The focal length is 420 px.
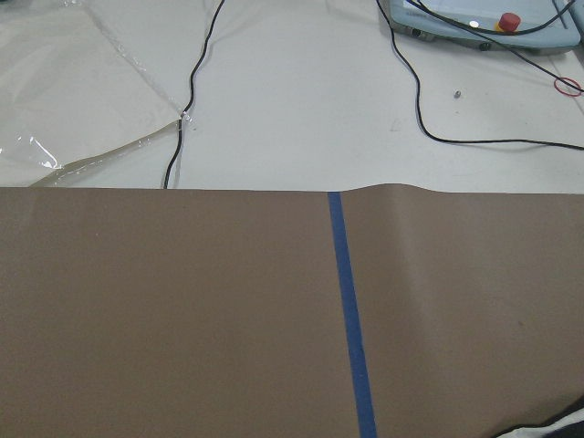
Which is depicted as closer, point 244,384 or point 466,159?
point 244,384

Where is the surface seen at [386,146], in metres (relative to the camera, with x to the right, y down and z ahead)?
(0.118, -0.094, 0.532)

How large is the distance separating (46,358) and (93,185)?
24.1 centimetres

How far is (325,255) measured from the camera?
318 millimetres

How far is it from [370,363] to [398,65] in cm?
48.6

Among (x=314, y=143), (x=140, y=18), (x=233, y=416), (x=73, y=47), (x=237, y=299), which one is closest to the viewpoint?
(x=233, y=416)

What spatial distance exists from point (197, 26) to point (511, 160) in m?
0.478

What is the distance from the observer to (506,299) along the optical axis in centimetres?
31.0

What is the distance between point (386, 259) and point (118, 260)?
0.195m

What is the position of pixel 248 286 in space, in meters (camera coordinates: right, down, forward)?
(-0.031, 0.046, 0.299)

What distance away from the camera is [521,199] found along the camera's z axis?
0.364 metres

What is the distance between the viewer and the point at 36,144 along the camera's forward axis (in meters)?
0.473

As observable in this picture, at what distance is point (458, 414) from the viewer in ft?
0.860

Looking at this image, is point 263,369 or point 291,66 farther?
point 291,66

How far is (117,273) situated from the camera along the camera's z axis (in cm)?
29.7

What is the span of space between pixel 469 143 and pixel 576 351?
32.1 cm

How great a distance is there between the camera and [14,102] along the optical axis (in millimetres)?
505

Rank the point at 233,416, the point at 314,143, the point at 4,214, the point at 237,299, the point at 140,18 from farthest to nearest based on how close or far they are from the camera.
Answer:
the point at 140,18 > the point at 314,143 > the point at 4,214 > the point at 237,299 > the point at 233,416

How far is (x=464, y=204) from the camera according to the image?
1.165ft

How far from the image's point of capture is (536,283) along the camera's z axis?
1.049 ft

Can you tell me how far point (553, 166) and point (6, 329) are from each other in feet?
1.958

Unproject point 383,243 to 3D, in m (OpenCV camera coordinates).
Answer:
(0.070, 0.017, 0.327)

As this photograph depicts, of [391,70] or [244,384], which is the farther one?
[391,70]
